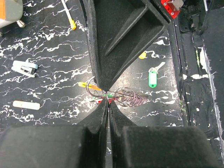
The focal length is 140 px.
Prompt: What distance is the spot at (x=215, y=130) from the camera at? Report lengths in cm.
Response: ~35 centimeters

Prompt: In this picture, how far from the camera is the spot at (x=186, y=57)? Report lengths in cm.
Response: ~38 centimeters

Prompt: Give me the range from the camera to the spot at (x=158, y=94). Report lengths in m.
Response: ~0.39 meters

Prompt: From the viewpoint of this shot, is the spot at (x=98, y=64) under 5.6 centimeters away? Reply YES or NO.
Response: NO

